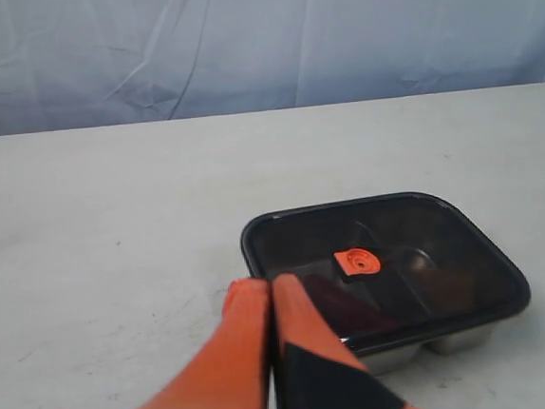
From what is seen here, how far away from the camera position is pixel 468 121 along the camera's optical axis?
764 millimetres

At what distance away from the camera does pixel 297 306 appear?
0.099 metres

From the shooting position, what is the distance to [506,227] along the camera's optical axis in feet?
1.828

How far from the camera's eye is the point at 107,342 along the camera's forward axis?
0.385 metres

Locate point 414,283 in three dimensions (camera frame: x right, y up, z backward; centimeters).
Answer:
(12.2, -6.8, -40.9)

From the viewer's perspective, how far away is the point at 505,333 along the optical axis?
1.428 feet

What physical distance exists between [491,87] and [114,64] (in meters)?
0.728

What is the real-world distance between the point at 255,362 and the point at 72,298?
0.382 m

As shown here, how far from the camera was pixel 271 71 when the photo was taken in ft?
2.487

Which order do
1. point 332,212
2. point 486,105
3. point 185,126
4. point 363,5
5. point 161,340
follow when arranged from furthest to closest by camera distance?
point 486,105
point 363,5
point 185,126
point 332,212
point 161,340

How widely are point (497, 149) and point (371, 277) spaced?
42.6 cm

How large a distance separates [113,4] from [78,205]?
0.940ft

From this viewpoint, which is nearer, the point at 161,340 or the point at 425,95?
the point at 161,340

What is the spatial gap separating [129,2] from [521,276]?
0.563 meters

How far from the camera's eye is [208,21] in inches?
26.42

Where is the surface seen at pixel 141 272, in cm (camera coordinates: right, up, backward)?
(-12.4, -6.4, -44.6)

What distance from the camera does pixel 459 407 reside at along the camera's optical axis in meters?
0.374

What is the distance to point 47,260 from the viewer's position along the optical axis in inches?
17.55

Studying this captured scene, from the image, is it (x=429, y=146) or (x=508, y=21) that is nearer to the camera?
(x=429, y=146)

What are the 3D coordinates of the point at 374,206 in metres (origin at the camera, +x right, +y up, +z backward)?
(0.101, -0.002, -0.464)

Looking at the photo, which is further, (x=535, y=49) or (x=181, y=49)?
(x=535, y=49)

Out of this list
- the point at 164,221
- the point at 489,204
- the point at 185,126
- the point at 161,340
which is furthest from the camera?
the point at 185,126

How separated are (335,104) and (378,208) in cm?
34.2
